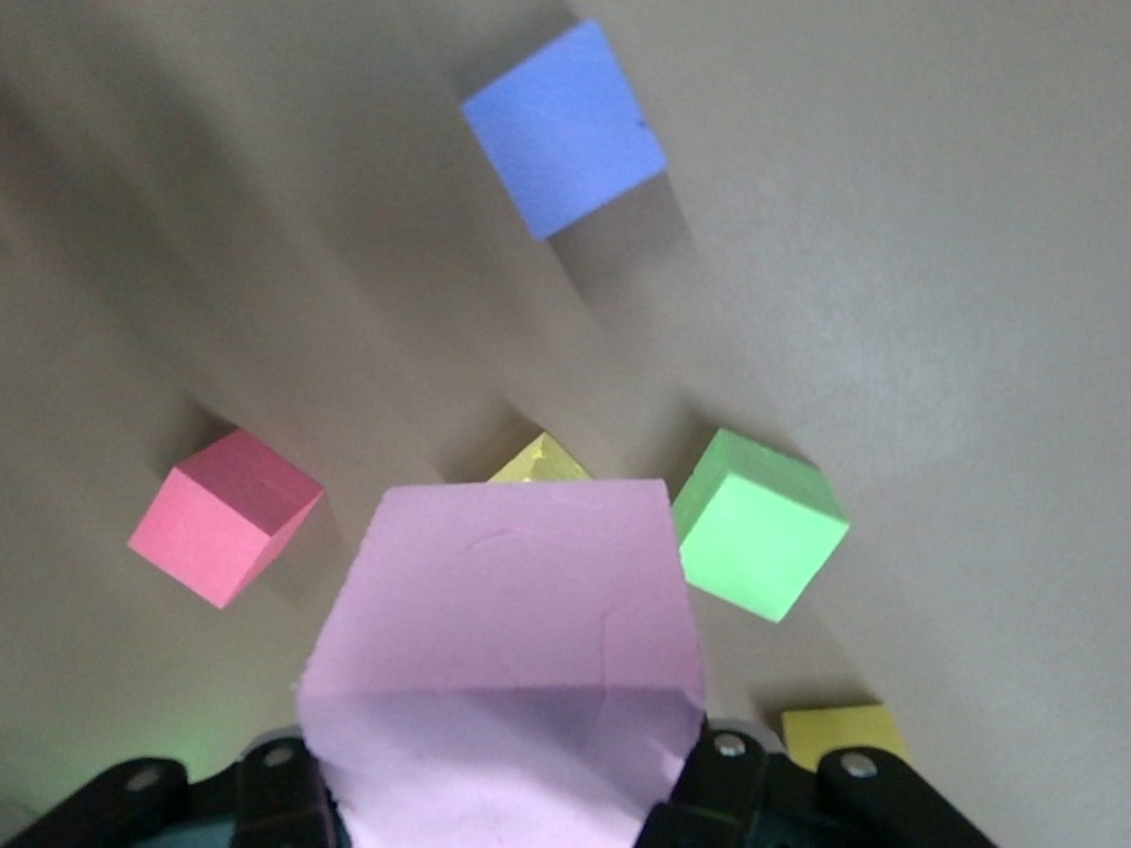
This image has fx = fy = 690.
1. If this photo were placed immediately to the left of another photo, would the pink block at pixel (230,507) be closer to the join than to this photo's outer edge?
No.
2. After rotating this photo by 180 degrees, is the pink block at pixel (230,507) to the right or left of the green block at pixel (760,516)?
Right.
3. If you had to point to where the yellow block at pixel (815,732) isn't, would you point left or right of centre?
Left.
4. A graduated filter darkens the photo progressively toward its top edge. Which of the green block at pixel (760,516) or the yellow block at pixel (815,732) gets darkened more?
The green block.
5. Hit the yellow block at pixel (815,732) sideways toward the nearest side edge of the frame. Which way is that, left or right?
Right.
